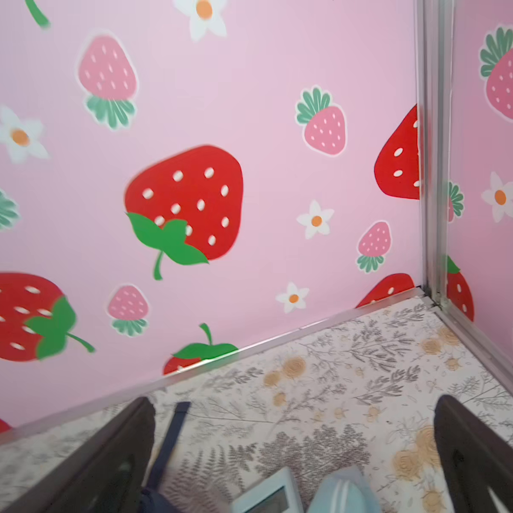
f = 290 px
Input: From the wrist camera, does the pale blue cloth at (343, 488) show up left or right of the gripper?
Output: right
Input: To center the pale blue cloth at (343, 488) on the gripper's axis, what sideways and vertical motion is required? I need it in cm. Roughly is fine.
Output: Right 5 centimeters and down 22 centimeters.
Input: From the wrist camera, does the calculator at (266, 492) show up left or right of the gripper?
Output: left
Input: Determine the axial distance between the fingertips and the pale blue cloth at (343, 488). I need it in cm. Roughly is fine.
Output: Roughly 8 centimeters.
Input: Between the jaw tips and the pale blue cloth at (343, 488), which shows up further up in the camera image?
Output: The jaw tips.
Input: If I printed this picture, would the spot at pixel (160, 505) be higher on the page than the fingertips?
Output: No.
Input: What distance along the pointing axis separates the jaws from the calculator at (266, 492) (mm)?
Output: Roughly 105 millimeters.
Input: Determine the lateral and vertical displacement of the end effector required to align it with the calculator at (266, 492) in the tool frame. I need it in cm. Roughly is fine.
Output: Left 3 centimeters and down 27 centimeters.
